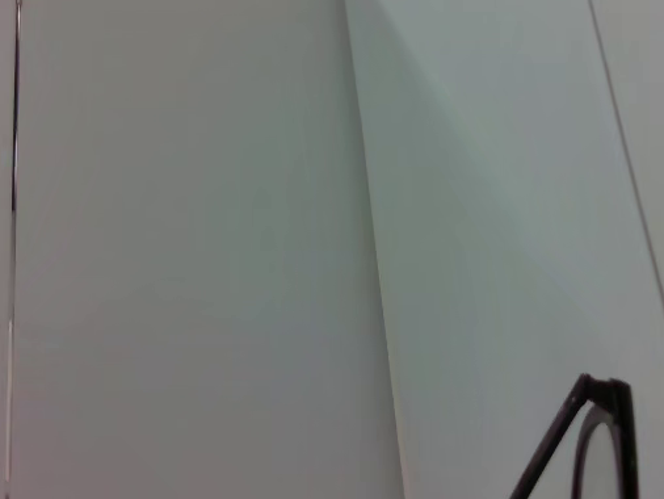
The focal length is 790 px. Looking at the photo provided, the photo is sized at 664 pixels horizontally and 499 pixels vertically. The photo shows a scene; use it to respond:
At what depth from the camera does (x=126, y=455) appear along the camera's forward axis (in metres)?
0.779

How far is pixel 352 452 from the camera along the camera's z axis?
0.866 m

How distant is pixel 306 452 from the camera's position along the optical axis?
2.782ft

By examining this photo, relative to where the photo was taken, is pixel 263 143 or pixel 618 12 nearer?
pixel 618 12

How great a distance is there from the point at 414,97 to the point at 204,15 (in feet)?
0.882

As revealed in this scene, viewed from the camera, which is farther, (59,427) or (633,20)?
(59,427)

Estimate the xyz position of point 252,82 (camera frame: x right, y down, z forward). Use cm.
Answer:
(-9.2, -19.6, 92.9)

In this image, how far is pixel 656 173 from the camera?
21.32 inches

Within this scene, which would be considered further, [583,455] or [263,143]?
[263,143]

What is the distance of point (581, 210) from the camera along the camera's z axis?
1.993 ft

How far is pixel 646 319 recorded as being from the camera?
1.795 ft

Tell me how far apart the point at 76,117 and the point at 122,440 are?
0.330m

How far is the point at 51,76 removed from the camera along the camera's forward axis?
835 millimetres

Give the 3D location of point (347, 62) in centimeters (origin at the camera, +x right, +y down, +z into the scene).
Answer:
(1.9, -23.6, 99.6)

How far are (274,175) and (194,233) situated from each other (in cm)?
11.8

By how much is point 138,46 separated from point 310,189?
0.245m

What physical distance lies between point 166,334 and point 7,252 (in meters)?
0.169

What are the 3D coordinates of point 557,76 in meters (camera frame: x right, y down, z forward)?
(0.183, -0.140, 0.639)

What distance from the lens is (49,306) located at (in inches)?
30.79

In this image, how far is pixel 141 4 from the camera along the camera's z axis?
2.934ft

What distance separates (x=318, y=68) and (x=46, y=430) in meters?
0.508
